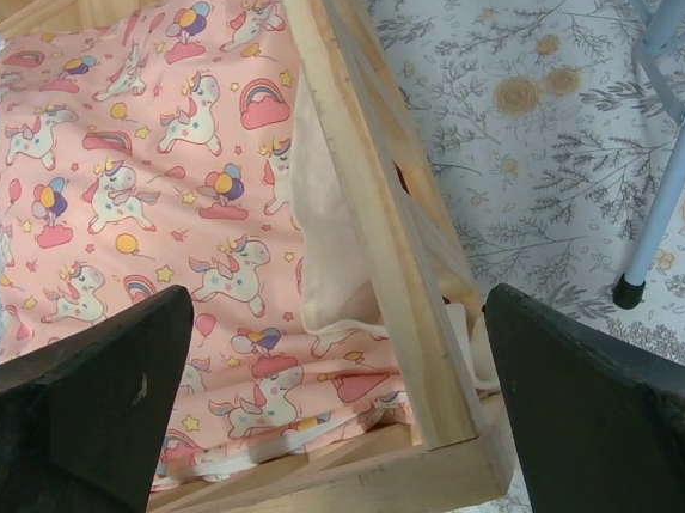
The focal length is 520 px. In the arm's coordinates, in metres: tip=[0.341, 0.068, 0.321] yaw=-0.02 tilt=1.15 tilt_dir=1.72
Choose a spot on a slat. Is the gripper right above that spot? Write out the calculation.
Slat: pixel (435, 376)
Going straight down, the gripper lands at: (473, 339)
Gap right in the picture ≈ 0.024 m (as if seen from straight overhead; perspective puts the point's pixel left of the landing spot)
Gap up in the picture ≈ -0.024 m
Picture right, in the arm's axes = (cos(yaw), sin(yaw)) = (cos(-0.02), sin(-0.02)) = (1.000, -0.020)
Picture up, in the arm's axes = (-sin(yaw), cos(yaw)) = (0.020, 1.000)
Move = gap right × picture right + gap up × picture up = 0.024 × (1.000, -0.020) + (-0.024) × (0.020, 1.000) = (0.024, -0.024) m
New position = tip + move = (0.341, 0.068) + (0.024, -0.024) = (0.365, 0.044) m
Distance to move = √(0.024² + (-0.024)²) = 0.034 m
Lined up (within 0.02 m)? 0.034 ≥ 0.02, so no
